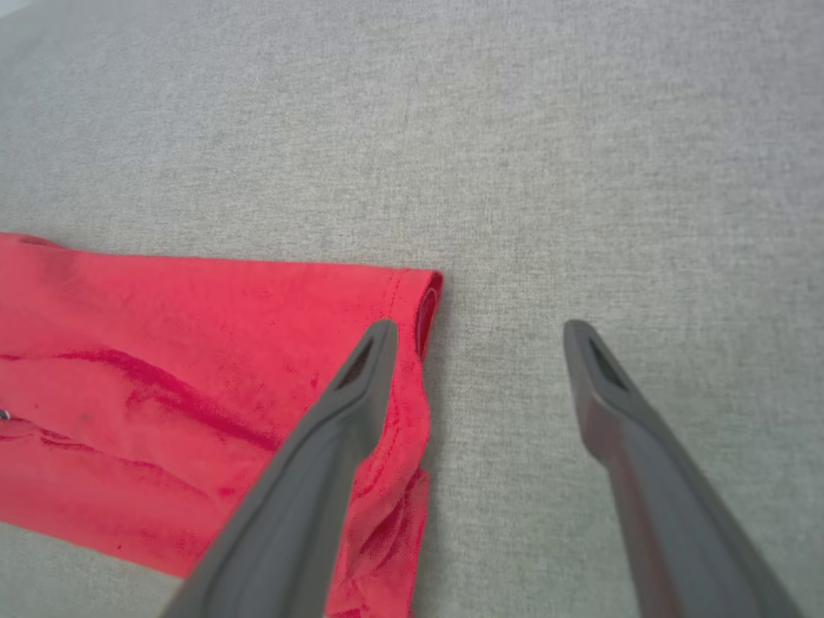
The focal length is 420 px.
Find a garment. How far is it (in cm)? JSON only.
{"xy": [136, 346], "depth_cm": 18.5}
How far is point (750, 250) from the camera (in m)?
0.142
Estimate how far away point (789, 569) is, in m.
0.121
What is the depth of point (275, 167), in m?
0.200
